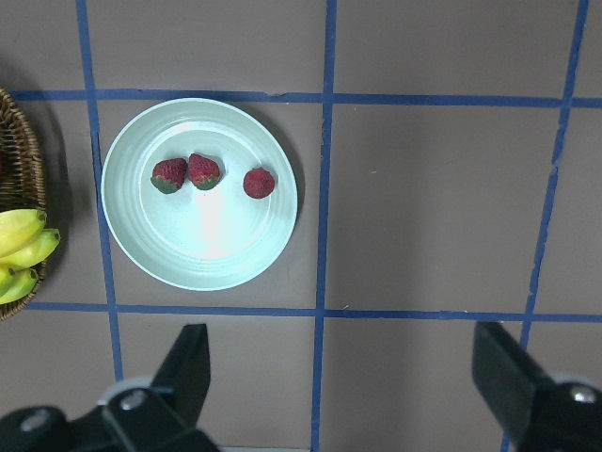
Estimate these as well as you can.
Input: what is distance of pixel (280, 319) to the camera
1. 9.4 inches
2. 20.1 inches
Output: 2
Input: How far is it from the plate at (208, 235) over to pixel (282, 61)?
1. 14.9 inches
2. 2.1 inches
3. 4.0 inches
4. 7.7 inches
Output: 4
Input: the plate at (208, 235) vs pixel (420, 432), which is further away
1. pixel (420, 432)
2. the plate at (208, 235)
Output: 1
Input: Which of these is closer to the viewer: pixel (540, 391) or pixel (34, 115)?
1. pixel (540, 391)
2. pixel (34, 115)
Output: 1
Input: How far does the camera sit from pixel (66, 272)?
1. 19.5 inches
2. 8.9 inches
Output: 1
